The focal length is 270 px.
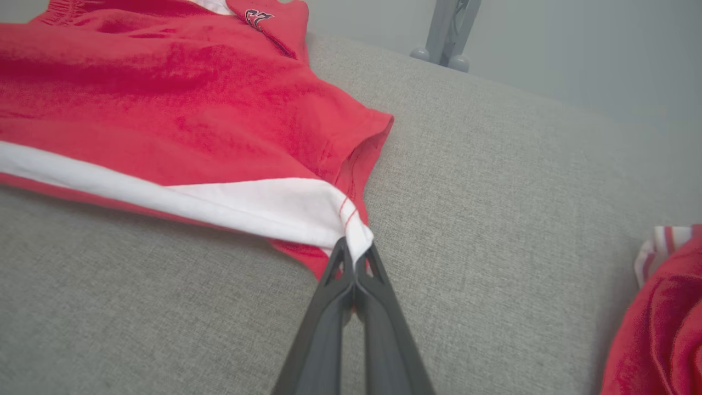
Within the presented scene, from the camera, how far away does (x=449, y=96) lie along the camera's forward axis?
0.231m

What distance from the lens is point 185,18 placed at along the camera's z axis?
0.783 feet

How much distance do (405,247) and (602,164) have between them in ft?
0.589

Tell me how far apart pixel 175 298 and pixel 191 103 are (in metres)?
0.129

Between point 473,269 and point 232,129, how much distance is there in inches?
6.18

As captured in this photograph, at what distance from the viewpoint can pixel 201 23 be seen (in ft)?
0.755

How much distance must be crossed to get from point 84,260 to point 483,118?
0.277 metres

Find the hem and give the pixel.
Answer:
(354, 247)

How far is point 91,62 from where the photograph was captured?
0.161 m

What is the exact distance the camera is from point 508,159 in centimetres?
19.0

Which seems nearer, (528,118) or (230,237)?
(230,237)

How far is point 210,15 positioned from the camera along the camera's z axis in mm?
258

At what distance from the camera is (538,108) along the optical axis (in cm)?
23.8

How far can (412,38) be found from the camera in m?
0.505

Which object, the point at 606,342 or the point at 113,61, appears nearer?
the point at 606,342

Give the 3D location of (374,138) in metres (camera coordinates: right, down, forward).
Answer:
(0.015, -0.050, 0.168)

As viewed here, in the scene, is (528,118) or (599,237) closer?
(599,237)

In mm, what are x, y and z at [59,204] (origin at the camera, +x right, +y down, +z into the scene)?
(-169, -9, 151)
